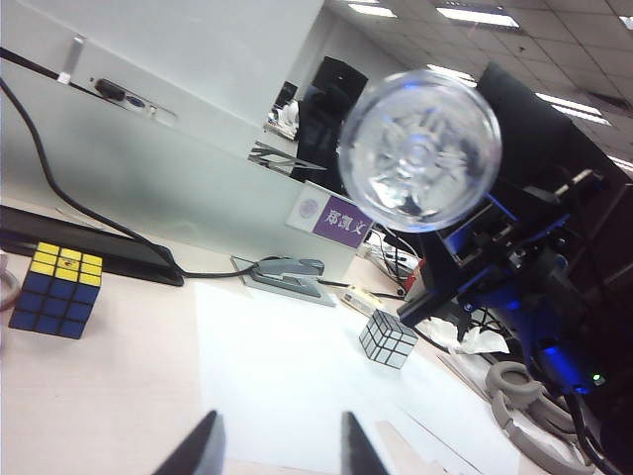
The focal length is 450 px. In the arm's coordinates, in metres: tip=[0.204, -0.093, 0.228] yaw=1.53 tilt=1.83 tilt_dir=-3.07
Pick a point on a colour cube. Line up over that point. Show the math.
Colour cube: at (62, 281)
Where the gripper would land: below the image
Gap right in the image ≈ -0.173 m
Gap up in the image ≈ 0.283 m
Image right, in the arm's axes = (cos(yaw), sin(yaw)) = (cos(1.53), sin(1.53)) = (0.041, 0.999)
Image up, in the arm's axes = (-sin(yaw), cos(yaw)) = (-0.999, 0.041)
Move = gap right * image right + gap up * image up = -0.173 * (0.041, 0.999) + 0.283 * (-0.999, 0.041) = (-0.290, -0.161) m
New position = tip + move = (0.204, -0.093) + (-0.290, -0.161) = (-0.086, -0.254) m
Length of the move = sqrt((-0.290)^2 + (-0.161)^2) = 0.332 m
Lined up to begin with (within 0.02 m)? 0.332 >= 0.02, so no
